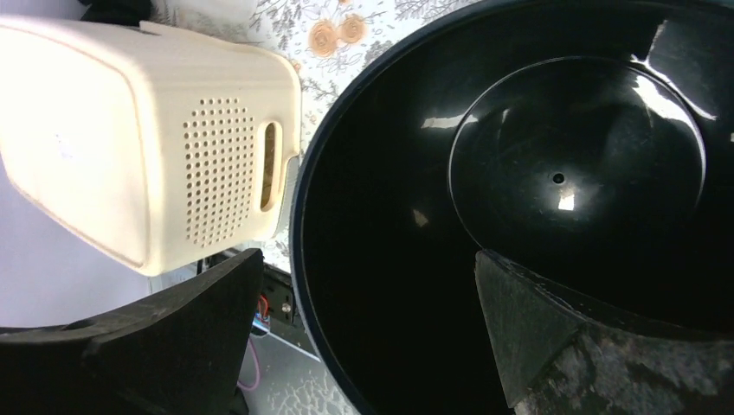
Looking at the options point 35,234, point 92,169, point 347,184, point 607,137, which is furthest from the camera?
point 35,234

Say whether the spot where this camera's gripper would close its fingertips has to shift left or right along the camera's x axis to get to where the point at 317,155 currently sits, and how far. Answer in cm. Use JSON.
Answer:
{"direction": "left", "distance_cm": 2.3}

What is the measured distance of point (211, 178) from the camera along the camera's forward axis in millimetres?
401

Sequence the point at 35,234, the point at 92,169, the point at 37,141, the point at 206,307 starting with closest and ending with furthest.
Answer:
1. the point at 206,307
2. the point at 92,169
3. the point at 37,141
4. the point at 35,234

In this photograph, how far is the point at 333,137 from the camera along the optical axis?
168 mm

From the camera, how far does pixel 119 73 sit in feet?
1.06

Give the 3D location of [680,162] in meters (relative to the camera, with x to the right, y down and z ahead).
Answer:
(0.250, -0.040, 0.298)

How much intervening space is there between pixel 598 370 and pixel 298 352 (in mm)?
609

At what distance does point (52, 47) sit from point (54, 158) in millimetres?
141

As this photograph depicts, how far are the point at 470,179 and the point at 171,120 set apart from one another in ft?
0.95

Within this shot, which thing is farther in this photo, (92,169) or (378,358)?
(92,169)

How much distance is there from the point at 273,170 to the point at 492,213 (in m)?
0.27

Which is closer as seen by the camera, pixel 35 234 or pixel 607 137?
pixel 607 137

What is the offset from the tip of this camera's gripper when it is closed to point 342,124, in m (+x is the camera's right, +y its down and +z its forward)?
(-0.012, -0.057, 0.016)

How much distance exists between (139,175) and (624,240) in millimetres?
446

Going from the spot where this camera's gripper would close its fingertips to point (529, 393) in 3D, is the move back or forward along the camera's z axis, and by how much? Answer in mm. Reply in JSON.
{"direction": "back", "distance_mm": 49}

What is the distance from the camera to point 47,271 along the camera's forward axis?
63.8cm

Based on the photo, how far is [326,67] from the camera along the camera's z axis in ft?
1.46

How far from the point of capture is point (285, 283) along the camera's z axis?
0.59 metres

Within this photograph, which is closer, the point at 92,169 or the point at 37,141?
the point at 92,169

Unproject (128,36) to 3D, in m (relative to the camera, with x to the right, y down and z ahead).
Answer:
(-0.258, -0.187, 0.394)

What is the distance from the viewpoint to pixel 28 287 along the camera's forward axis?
2.040ft

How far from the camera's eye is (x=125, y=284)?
0.77m

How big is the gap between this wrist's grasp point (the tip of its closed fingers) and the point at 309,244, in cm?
5.5

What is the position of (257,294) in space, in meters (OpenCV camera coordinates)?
(-0.043, 0.032, 0.143)

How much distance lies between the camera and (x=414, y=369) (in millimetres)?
241

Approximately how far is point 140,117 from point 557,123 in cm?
36.9
